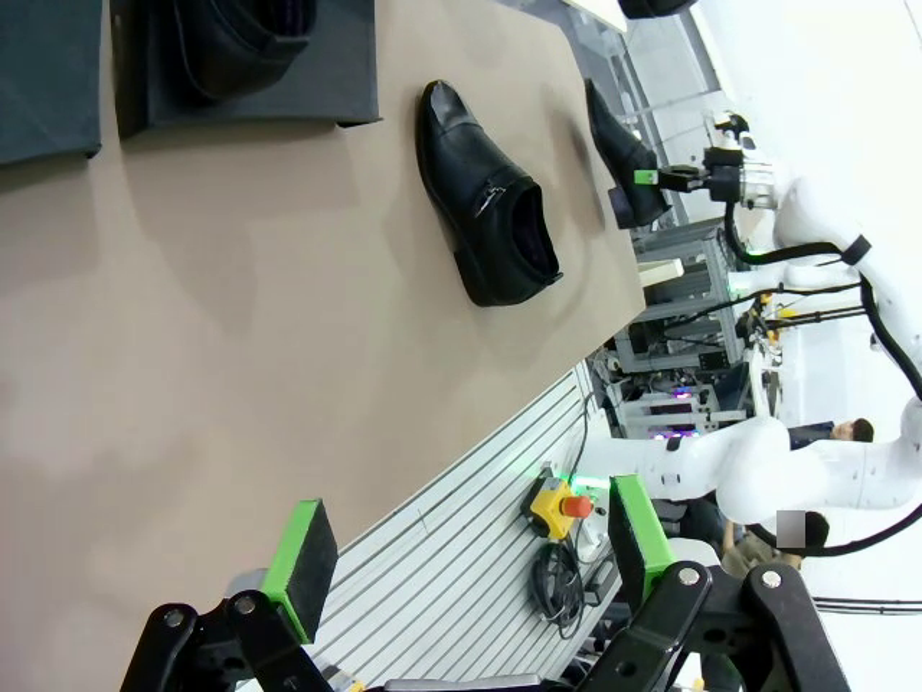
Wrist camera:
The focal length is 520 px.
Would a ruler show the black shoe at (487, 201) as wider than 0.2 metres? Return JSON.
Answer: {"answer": false}
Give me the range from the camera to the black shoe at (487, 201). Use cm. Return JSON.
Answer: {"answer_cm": 52.5}
